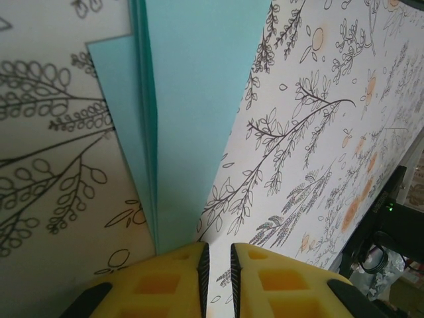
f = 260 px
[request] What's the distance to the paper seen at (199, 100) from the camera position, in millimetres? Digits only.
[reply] 71
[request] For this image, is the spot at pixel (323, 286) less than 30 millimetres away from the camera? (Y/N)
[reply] N.
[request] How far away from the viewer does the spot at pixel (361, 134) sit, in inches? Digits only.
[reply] 7.7
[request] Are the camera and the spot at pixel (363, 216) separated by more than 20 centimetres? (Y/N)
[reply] Y.
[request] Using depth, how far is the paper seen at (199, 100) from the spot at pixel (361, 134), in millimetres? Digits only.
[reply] 171
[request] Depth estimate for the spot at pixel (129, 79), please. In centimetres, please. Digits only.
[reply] 5.6
